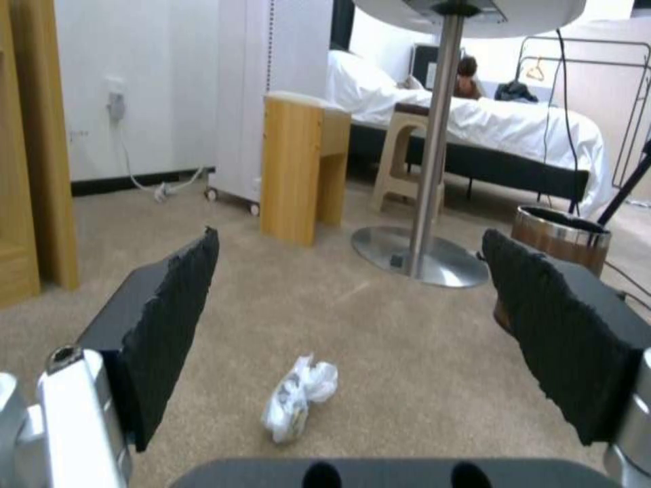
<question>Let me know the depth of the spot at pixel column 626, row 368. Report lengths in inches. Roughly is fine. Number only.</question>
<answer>3</answer>
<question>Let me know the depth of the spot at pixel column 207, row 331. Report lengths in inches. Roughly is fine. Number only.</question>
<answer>29</answer>
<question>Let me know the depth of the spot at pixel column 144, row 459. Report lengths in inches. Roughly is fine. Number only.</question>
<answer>19</answer>
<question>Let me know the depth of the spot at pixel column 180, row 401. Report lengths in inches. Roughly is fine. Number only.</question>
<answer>22</answer>
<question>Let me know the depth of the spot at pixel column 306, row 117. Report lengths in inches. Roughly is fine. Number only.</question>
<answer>46</answer>
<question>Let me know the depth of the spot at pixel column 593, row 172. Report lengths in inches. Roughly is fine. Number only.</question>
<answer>69</answer>
